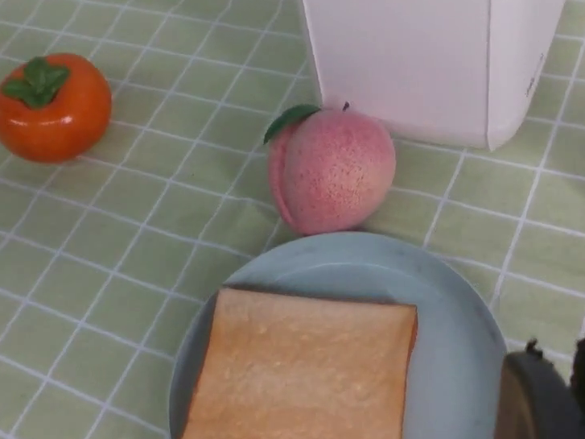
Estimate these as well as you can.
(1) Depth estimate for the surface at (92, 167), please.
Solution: 55.3 centimetres
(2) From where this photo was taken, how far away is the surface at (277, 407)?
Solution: 37.4 centimetres
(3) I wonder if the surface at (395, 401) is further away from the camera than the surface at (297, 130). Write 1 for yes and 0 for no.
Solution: 0
